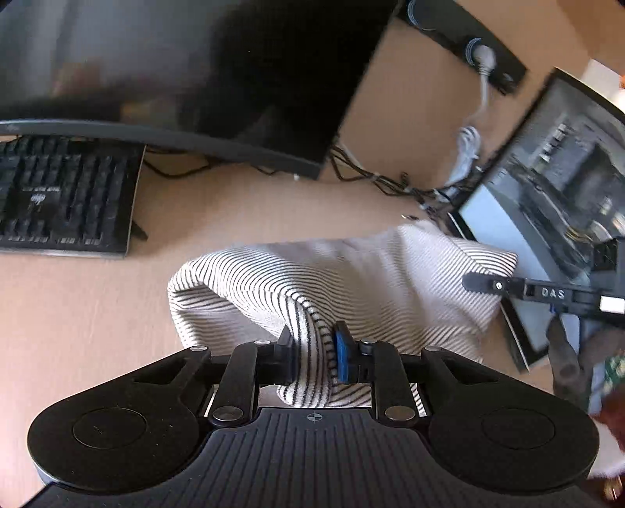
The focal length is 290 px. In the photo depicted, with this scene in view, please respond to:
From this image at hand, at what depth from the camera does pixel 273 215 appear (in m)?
0.315

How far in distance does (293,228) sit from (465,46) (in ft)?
1.311

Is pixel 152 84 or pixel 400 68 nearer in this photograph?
pixel 152 84

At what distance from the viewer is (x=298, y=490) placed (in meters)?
0.038

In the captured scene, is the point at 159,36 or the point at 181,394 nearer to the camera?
the point at 181,394

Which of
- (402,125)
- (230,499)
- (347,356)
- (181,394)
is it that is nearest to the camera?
(230,499)

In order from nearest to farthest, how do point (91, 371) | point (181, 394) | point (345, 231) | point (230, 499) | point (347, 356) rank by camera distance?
point (230, 499)
point (181, 394)
point (347, 356)
point (91, 371)
point (345, 231)

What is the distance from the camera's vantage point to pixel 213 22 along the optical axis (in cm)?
15.4

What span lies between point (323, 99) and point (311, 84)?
0.017 meters

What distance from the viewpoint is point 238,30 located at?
0.165 meters

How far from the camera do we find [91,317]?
0.550 feet

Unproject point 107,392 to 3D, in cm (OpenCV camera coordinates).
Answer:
(-5.4, 3.5, 5.6)

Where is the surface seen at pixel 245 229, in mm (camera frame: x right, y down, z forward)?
(-69, -28, 287)

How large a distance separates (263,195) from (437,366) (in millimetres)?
287

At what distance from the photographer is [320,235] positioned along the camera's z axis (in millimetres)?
327

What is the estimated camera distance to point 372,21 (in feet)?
0.569

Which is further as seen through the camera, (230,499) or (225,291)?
(225,291)

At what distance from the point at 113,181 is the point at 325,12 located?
224 millimetres

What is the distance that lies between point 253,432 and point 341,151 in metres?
0.458

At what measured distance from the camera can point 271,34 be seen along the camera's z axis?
173 mm

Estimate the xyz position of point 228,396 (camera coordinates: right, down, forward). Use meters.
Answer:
(-0.022, 0.035, 0.066)

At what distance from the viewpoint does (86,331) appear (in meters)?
0.159

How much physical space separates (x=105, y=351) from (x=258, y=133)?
215 mm
